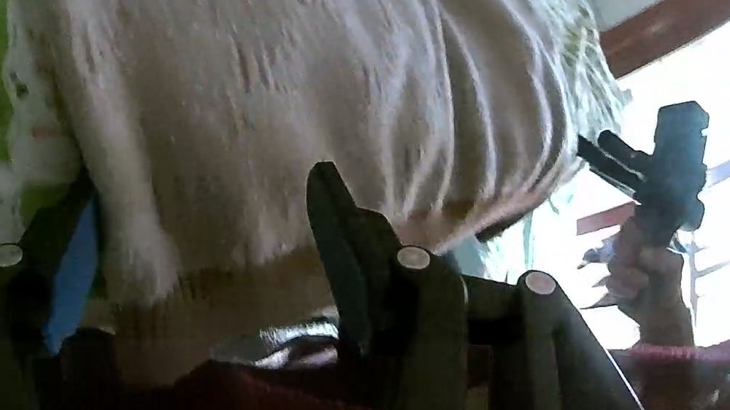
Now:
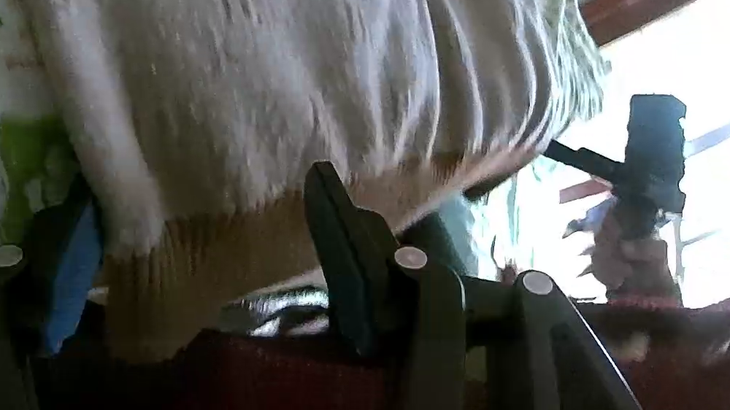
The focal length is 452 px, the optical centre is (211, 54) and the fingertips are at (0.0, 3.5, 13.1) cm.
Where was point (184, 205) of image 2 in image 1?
[196, 261]
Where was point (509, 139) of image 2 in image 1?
[522, 183]
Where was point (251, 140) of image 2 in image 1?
[263, 201]
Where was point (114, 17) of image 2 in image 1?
[136, 89]
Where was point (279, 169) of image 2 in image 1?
[290, 228]
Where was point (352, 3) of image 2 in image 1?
[369, 63]
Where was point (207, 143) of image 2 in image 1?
[221, 205]
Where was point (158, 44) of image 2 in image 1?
[177, 113]
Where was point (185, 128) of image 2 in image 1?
[200, 192]
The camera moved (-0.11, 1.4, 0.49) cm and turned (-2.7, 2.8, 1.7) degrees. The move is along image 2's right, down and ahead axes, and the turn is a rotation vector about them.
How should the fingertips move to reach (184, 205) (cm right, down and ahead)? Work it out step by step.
Same point in image 1: (196, 261)
Lens distortion: too large to triangulate
Estimated depth ≈ 12.1 cm
Right of the camera ≈ -0.7 cm
Down from the camera ≈ 4.2 cm
From the fingertips = (right, down, depth) - fingertips = (-0.7, 4.2, 12.1) - (0.0, 3.5, 13.1) = (-0.7, 0.7, -1.0) cm
Would the fingertips close on that exact spot? yes
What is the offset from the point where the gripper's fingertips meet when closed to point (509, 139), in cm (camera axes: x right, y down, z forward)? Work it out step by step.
Same point in image 1: (522, 183)
Lens distortion: too large to triangulate
Estimated depth ≈ 26.2 cm
Right of the camera ≈ 20.8 cm
Down from the camera ≈ 5.9 cm
From the fingertips = (right, down, depth) - fingertips = (20.8, 5.9, 26.2) - (0.0, 3.5, 13.1) = (20.8, 2.4, 13.1) cm
Would the fingertips close on that exact spot? no
